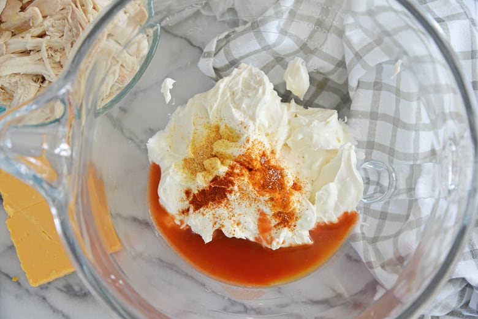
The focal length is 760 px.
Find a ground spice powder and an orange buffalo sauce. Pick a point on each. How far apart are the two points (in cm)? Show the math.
Ground spice powder: at (243, 174), depth ≈ 43.5 cm
Orange buffalo sauce: at (247, 251), depth ≈ 45.1 cm
Difference across the image ≈ 4.6 cm
Depth difference = 45.1 − 43.5 = 1.6 cm
Straight-line distance = √(difference across the image² + depth difference²) = √(4.6² + 1.6²) = 4.9 cm
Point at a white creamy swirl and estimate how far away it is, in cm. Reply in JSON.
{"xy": [235, 138], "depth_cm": 44.3}
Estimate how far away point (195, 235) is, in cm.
45.3
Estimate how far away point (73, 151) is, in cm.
39.6
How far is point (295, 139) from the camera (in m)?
0.445
